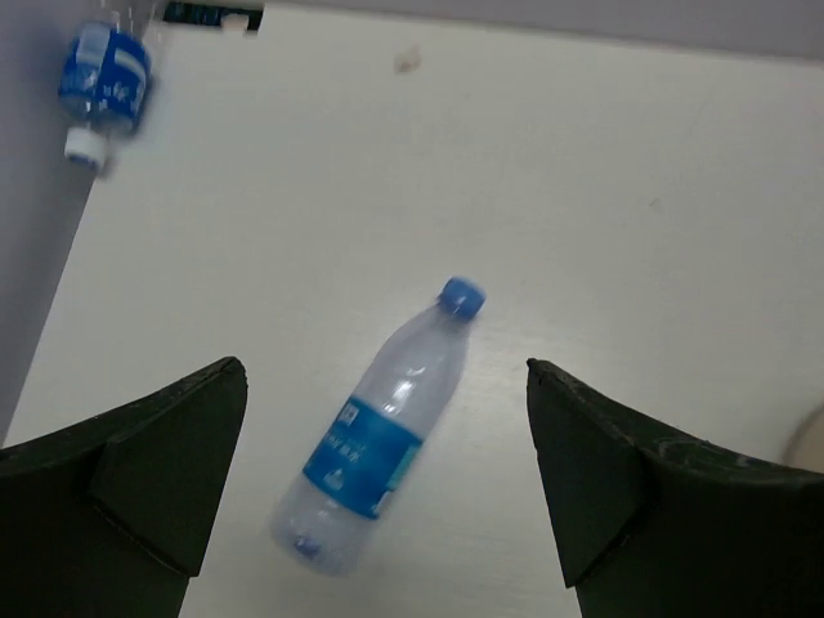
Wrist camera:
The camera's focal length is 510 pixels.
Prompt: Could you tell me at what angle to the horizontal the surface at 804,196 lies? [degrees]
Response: 0

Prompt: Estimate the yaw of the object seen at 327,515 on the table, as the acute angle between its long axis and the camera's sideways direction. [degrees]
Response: 59

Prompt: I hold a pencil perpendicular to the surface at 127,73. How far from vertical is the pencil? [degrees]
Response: 65

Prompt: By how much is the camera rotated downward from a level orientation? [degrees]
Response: 74

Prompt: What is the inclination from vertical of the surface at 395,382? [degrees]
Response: 73

